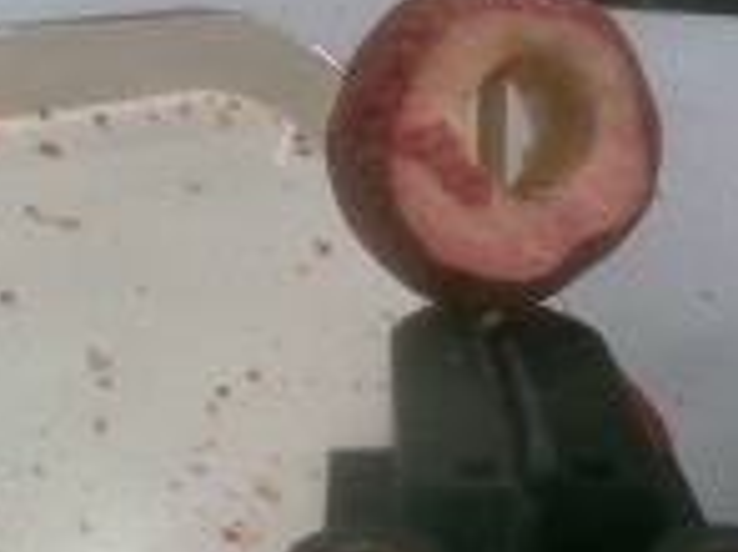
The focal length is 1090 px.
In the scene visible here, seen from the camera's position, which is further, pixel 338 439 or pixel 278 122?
pixel 278 122

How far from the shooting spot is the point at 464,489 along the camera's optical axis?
0.250 ft

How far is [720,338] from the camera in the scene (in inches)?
10.61

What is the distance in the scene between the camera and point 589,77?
82mm

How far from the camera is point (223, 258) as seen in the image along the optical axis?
215 millimetres

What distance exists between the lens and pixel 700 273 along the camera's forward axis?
11.29 inches

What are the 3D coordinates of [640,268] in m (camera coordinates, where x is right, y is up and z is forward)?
(0.069, 0.002, 0.277)

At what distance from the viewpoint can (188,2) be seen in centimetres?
27.8

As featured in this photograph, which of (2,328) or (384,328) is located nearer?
(2,328)

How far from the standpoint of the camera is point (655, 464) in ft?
0.261

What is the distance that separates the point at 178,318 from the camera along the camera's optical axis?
0.656 ft

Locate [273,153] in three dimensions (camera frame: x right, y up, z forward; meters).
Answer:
(-0.021, 0.027, 0.245)

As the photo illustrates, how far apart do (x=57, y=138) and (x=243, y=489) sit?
8.5 centimetres

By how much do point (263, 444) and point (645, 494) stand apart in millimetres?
118

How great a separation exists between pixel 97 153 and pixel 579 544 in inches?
6.54

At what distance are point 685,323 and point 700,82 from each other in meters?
0.125

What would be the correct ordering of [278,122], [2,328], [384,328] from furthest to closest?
[278,122] → [384,328] → [2,328]
